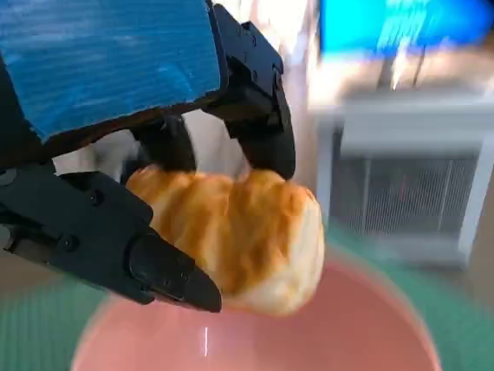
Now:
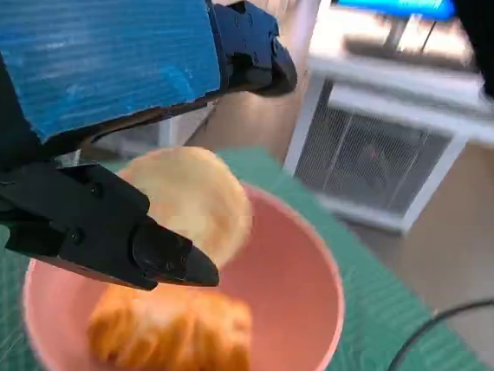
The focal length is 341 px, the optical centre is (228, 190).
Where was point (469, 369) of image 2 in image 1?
out of view
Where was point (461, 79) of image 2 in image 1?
[467, 95]
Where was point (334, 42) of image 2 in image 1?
[331, 95]
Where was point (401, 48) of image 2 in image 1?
[394, 86]
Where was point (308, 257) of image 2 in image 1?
[375, 309]
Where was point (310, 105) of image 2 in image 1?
[324, 157]
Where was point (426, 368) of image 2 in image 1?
out of view
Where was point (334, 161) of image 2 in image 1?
[364, 206]
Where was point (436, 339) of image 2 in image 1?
out of view
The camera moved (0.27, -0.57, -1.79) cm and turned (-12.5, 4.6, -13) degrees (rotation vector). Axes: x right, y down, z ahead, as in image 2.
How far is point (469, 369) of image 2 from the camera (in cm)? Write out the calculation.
Same point in image 1: out of view, so can't triangulate
Depth ≈ 29.5 cm
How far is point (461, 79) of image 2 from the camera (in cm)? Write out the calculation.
Same point in image 1: (467, 95)
Lens distortion: small
Corrected for the turn = (467, 95) rotated by (12.5, -4.6, 13) degrees = (466, 73)
Disparity in y = 73 - 79 = -6 px, too small to triangulate
Depth ≈ 90.1 cm
